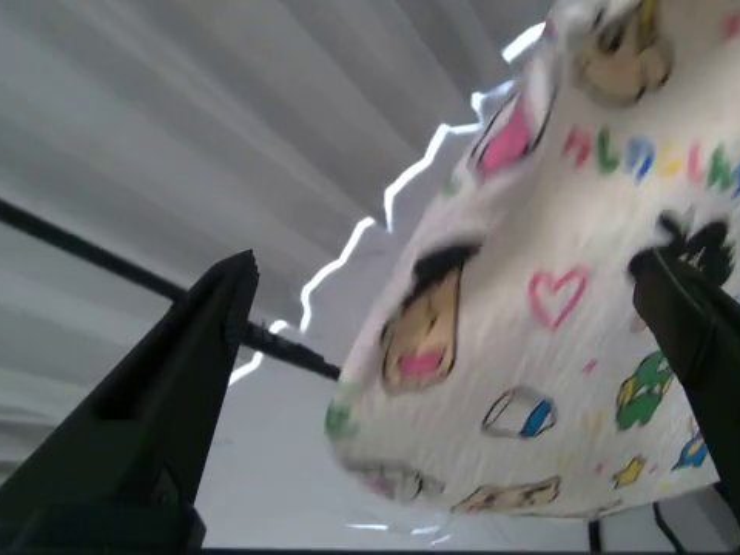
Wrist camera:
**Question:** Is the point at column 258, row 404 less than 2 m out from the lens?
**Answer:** yes

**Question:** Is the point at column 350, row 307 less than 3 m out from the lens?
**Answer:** yes

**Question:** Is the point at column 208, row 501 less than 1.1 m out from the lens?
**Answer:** no

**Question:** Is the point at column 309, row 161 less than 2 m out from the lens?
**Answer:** yes

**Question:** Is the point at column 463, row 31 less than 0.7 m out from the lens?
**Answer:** no

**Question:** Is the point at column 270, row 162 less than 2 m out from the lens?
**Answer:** yes

